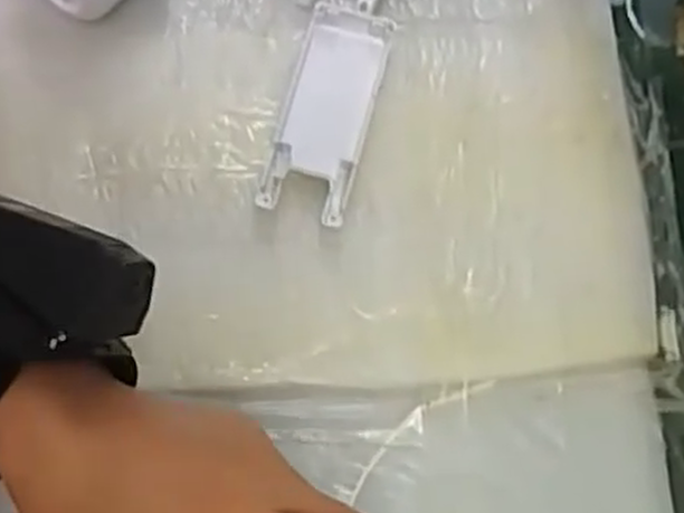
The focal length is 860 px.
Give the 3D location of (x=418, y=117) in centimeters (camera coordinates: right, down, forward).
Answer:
(3.3, -6.3, 40.5)

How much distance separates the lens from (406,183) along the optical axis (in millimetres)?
393

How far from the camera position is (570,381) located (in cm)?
38.4

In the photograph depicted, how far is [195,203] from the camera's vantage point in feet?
1.237

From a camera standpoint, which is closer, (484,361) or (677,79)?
(484,361)

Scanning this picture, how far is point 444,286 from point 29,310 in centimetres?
19.1

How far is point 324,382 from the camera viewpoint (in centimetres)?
37.0

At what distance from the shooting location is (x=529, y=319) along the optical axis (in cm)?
38.9

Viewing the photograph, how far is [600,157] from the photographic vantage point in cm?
41.5

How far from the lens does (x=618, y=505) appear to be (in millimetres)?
374

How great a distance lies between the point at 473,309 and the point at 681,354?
9.1cm

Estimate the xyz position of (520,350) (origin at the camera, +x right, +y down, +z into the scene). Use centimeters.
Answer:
(7.3, 4.0, 38.5)

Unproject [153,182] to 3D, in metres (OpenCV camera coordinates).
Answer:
(-0.085, -0.033, 0.379)

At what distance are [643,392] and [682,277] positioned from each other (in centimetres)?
5.8

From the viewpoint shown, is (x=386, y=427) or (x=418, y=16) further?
(x=418, y=16)

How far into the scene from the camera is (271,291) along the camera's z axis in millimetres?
374

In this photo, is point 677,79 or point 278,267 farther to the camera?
point 677,79

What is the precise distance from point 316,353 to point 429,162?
0.100 m

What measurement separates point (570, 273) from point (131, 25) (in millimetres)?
230

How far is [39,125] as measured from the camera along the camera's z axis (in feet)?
1.247
